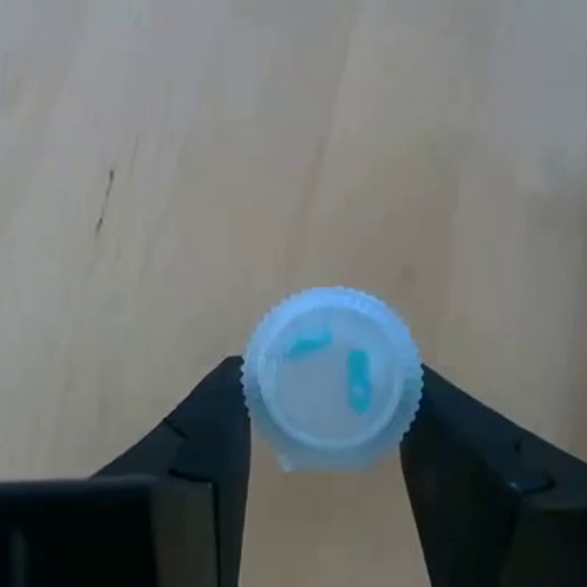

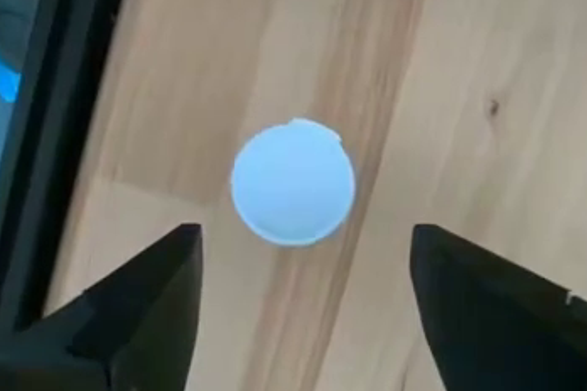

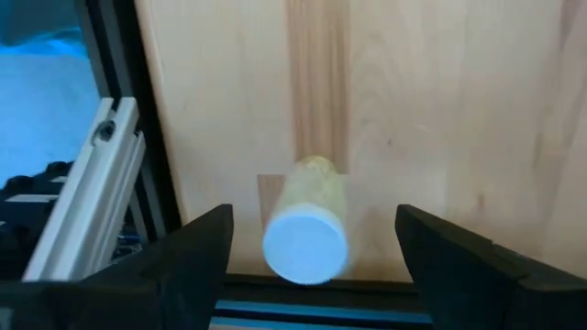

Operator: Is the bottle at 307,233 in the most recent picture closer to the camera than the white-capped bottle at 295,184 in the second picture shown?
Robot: Yes
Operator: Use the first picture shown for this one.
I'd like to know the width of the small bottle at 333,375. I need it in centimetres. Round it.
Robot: 3 cm
